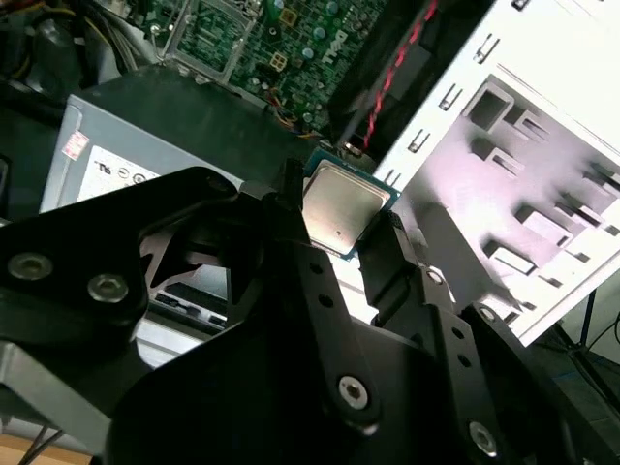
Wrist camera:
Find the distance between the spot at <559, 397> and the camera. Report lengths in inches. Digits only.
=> 3.6
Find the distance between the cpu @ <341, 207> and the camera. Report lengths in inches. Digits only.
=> 5.8
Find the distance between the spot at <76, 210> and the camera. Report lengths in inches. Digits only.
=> 3.2
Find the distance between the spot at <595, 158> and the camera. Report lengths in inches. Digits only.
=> 13.9
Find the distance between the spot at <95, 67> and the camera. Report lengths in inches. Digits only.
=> 12.0
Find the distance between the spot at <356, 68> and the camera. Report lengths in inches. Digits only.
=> 9.8
